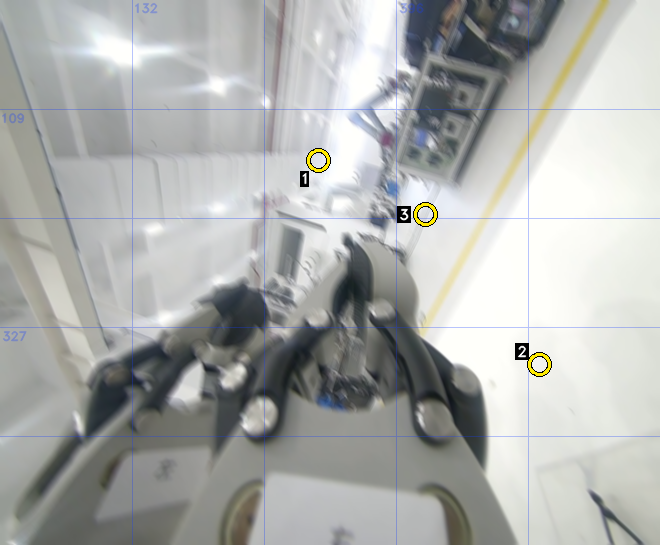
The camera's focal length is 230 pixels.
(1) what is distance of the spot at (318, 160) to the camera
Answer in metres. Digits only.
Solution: 8.37
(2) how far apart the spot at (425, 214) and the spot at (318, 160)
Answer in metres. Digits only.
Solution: 5.37
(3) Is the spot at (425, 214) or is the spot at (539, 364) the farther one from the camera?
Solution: spot at (425, 214)
